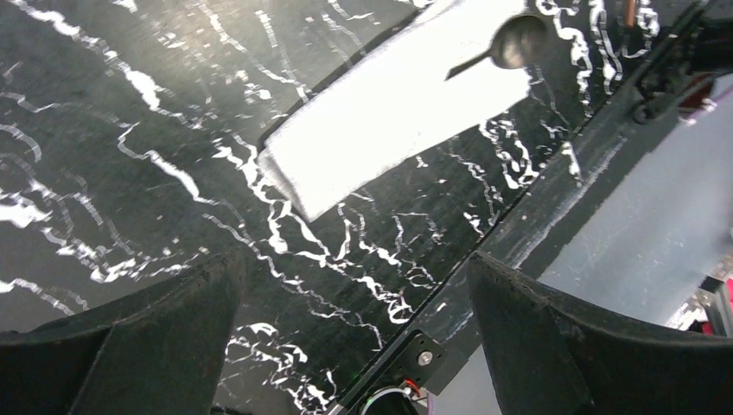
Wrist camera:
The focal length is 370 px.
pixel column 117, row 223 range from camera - 28.5 cm
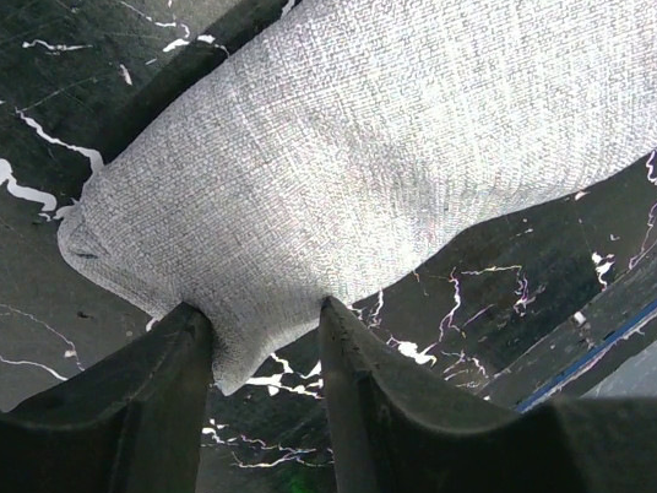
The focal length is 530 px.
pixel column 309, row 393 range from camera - 23.1 cm
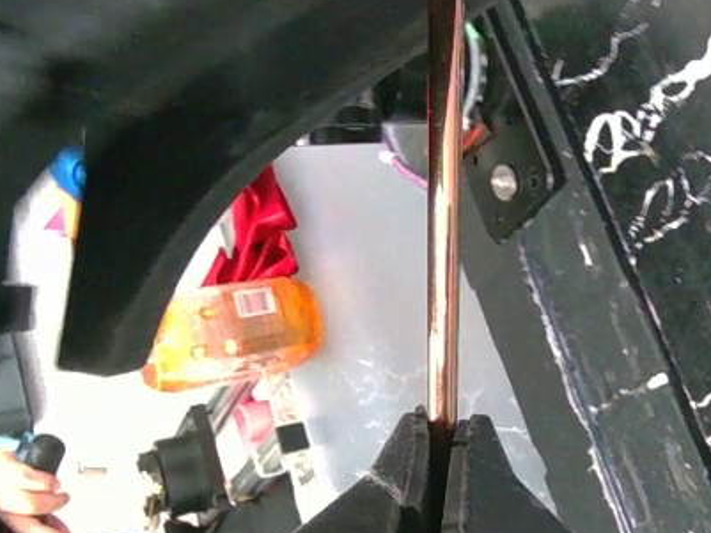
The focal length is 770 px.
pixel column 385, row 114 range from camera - 40.6 cm
